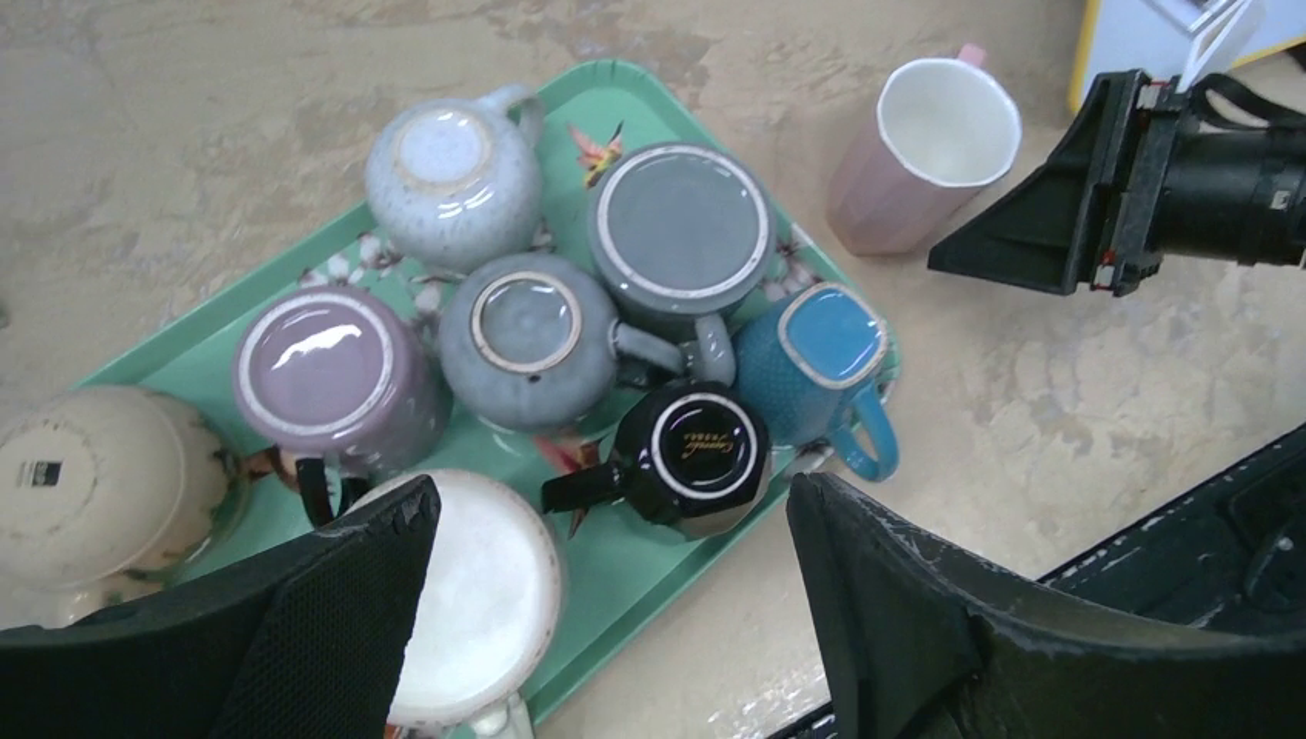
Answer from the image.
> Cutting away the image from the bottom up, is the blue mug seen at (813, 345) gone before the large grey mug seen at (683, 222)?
yes
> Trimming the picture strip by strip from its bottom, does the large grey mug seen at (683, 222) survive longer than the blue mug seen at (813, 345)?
yes
